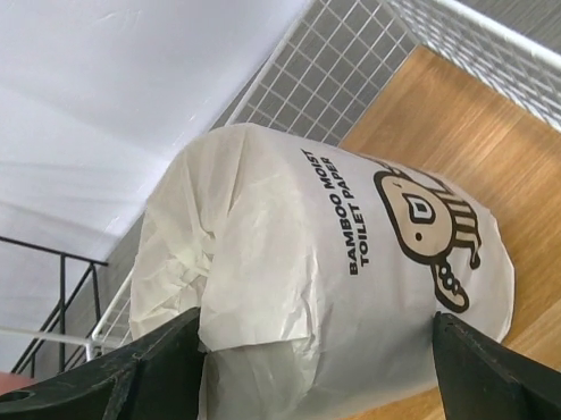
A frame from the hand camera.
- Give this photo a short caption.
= Gripper holding wrapped toilet paper
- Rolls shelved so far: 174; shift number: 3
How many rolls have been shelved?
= So far, 174 rolls have been shelved.
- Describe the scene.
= A black gripper is around a paper-wrapped package printed with a cartoon animal and the words 'toilet paper'. Behind it are white wire grids, a wood-look surface and a plain white area. Part of a black wire rack shows at the left.
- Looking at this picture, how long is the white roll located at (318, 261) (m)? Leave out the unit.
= 0.146
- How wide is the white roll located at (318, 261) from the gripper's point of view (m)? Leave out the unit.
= 0.091
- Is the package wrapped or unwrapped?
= It is still wrapped in its pale paper.
